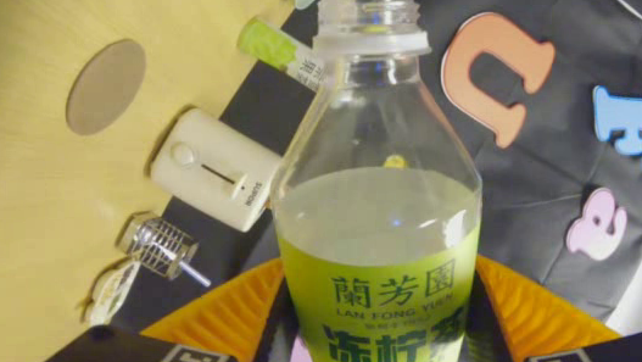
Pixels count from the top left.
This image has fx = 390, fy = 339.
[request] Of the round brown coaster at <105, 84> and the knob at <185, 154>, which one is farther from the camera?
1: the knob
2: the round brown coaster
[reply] 1
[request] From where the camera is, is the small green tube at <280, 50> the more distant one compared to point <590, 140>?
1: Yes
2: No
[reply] 2
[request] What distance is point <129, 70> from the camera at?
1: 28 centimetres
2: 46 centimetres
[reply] 1
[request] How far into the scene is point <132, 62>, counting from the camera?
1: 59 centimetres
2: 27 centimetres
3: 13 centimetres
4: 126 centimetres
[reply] 2
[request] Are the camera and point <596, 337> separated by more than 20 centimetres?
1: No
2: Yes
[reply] 1
